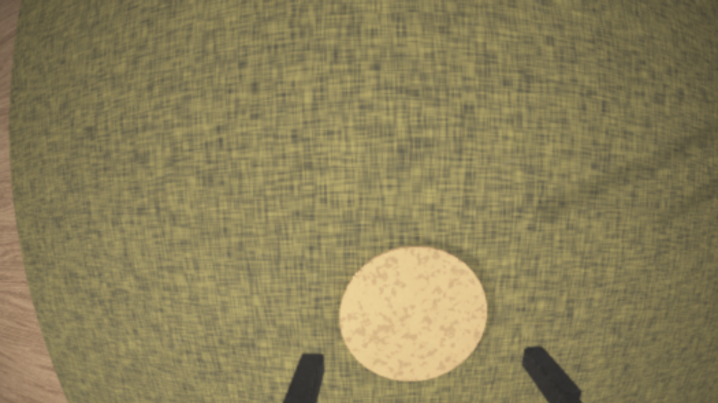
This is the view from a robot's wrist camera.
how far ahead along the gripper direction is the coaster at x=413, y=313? approx. 6.9 cm
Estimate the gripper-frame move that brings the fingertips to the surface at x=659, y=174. right: 17.5 cm; up: 8.7 cm; forward: 6.7 cm
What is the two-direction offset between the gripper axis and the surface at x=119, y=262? left: 20.3 cm; up: 2.2 cm
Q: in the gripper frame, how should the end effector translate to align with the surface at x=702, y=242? right: 23.6 cm; up: 3.9 cm
